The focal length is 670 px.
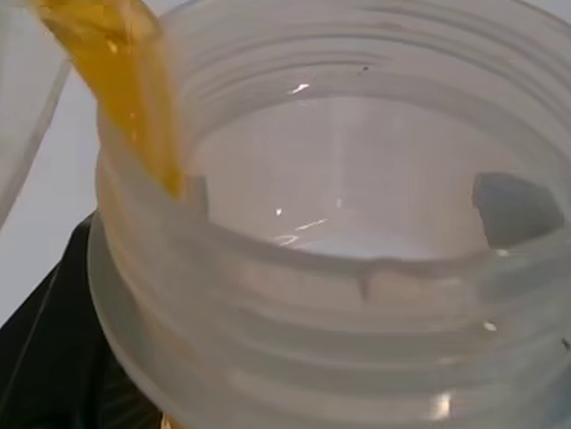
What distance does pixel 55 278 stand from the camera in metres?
0.073

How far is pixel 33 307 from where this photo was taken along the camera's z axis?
7.1 centimetres

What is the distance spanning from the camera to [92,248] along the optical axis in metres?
0.074

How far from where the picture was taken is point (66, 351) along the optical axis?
67mm

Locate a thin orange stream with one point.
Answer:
(105, 56)

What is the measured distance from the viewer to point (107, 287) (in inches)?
2.83

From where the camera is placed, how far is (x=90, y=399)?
0.214 ft
